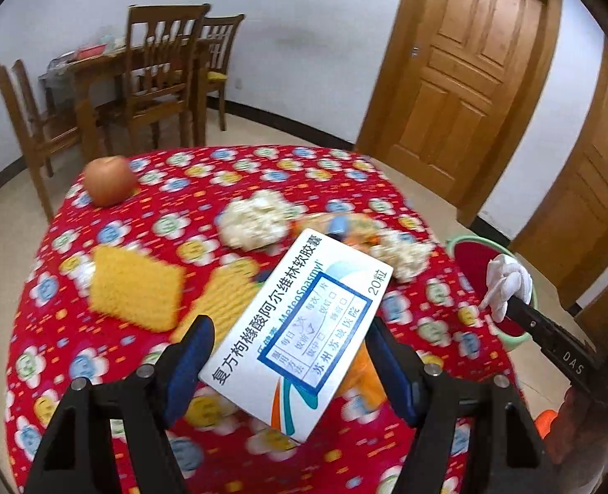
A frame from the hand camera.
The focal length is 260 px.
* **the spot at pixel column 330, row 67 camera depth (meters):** 1.41
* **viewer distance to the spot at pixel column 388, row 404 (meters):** 0.17
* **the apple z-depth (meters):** 0.24
